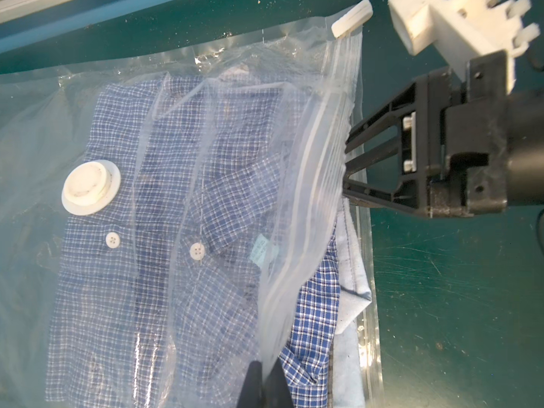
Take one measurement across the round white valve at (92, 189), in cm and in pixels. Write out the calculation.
Actual span ≈ 4.2 cm
Opposite edges: (77, 167), (104, 207)
Span in pixels = sqrt((104 - 77)^2 + (207 - 167)^2) = 48 px
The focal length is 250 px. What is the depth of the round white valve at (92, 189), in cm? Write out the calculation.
Distance from the camera = focal length * actual span / span in pixels = 250 * 4.2 / 48 = 21.9 cm
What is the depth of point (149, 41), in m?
0.308
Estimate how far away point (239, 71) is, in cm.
26.7
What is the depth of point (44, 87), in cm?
30.5
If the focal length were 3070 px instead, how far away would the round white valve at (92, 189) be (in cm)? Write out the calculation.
Distance from the camera = focal length * actual span / span in pixels = 3070 * 4.2 / 48 = 268.6 cm
